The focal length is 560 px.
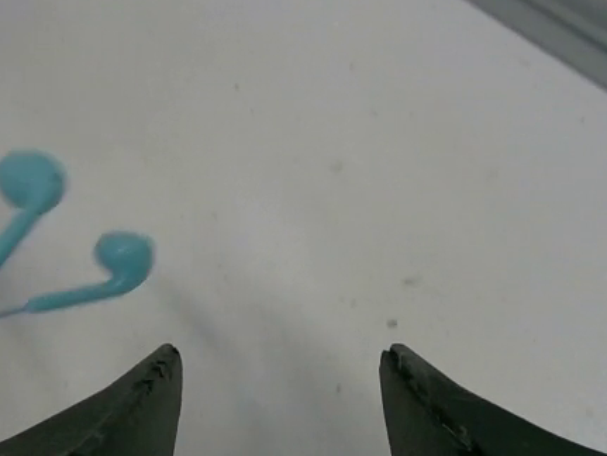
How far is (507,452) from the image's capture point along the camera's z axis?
0.074m

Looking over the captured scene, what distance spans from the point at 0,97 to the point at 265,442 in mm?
330

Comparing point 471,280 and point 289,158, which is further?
point 289,158

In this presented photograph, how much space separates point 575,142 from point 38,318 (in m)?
0.350

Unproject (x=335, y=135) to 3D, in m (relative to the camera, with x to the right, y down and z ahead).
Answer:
(0.020, -0.060, 0.371)

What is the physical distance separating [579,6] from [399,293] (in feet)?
0.894

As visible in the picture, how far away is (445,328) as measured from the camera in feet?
0.989

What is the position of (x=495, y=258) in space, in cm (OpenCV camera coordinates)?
(10.9, 1.8, 31.8)

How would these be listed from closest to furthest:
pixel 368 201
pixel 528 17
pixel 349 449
pixel 349 449, pixel 368 201, pixel 528 17

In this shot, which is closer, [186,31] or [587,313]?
[587,313]

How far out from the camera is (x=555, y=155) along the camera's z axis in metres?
0.347

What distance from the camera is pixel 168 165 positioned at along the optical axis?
373 millimetres

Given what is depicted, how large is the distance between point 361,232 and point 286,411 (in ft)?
0.376

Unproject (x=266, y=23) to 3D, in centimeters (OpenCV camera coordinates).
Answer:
(-2.9, -15.4, 42.7)

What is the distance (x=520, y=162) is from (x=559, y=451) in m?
0.297

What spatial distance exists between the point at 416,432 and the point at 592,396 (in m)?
0.216

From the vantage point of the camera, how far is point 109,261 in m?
0.342

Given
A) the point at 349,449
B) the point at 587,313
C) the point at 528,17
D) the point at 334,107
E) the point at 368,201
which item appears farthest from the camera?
the point at 528,17

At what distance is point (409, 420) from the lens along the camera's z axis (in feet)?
0.373

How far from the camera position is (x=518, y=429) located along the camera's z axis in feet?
0.278

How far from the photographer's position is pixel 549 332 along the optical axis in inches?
11.60

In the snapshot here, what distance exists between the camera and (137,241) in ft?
1.138
